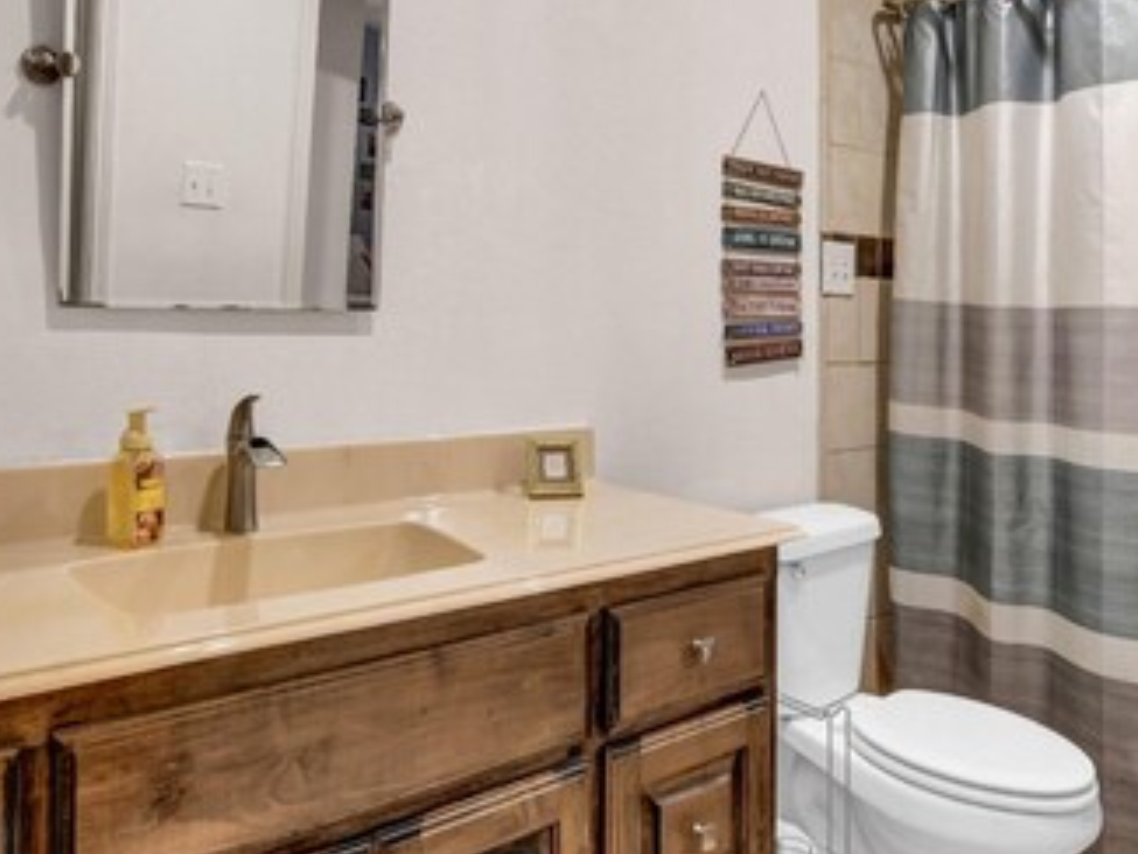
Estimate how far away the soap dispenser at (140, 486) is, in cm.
119.3
